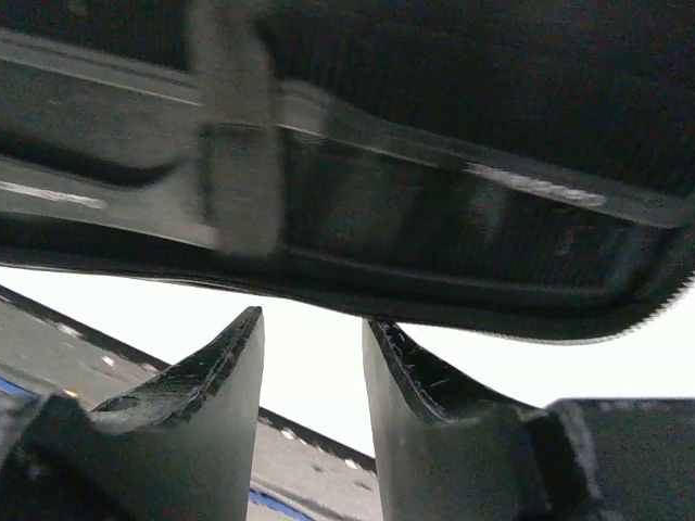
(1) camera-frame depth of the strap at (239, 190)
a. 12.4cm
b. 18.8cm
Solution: a
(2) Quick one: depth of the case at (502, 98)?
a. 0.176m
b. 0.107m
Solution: b
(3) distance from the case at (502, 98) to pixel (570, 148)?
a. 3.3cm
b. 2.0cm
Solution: b
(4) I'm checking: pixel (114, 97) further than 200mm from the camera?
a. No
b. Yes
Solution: a
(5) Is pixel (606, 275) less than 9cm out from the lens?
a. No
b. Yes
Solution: a
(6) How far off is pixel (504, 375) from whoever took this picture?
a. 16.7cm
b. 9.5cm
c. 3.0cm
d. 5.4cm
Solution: a
